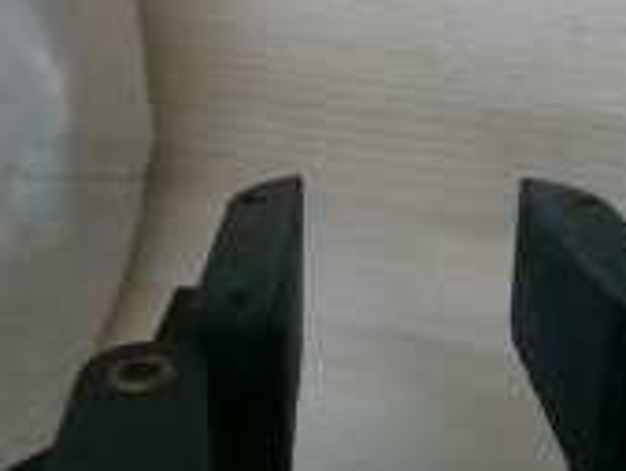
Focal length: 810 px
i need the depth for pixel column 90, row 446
Roughly 2.5 inches from the viewpoint.

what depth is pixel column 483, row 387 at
I'd estimate 6.0 inches.

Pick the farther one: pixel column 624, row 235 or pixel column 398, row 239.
It's pixel column 398, row 239.

